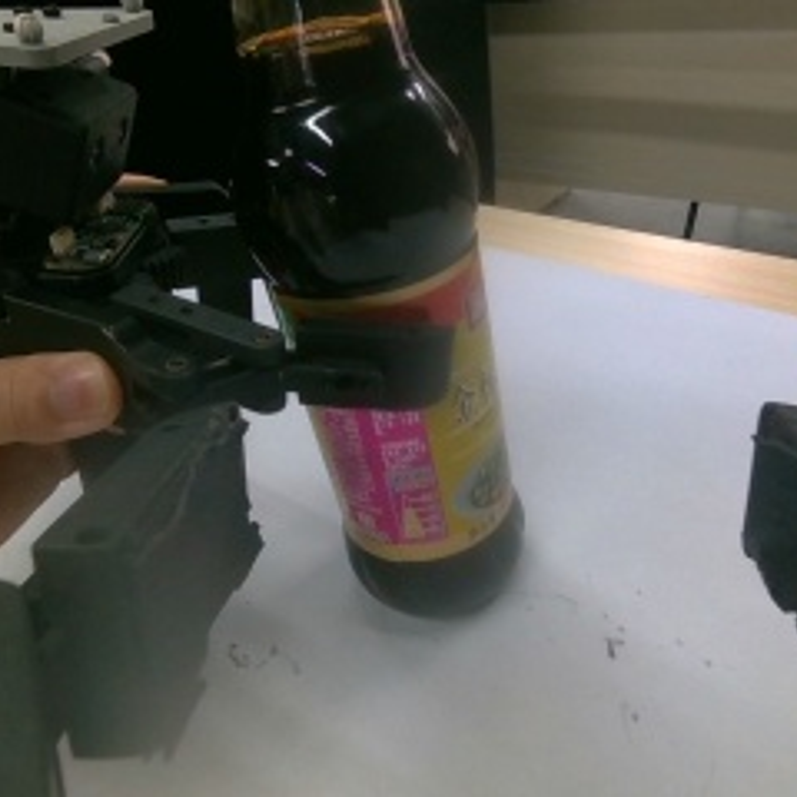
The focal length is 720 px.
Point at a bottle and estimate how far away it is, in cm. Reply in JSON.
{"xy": [356, 164], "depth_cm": 16.1}
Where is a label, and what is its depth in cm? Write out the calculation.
Position in the image: (420, 463)
Opposite edges: (319, 437), (497, 394)
Span in the image = √((497 - 319)² + (437 - 394)²) = 183 px
Real span ≈ 5.3 cm
Distance from the camera = focal length × real span / span in the image = 720 × 5.3 / 183 = 20.9 cm
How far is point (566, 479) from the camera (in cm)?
30.1
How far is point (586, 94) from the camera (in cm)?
152.3
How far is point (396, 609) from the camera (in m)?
0.248
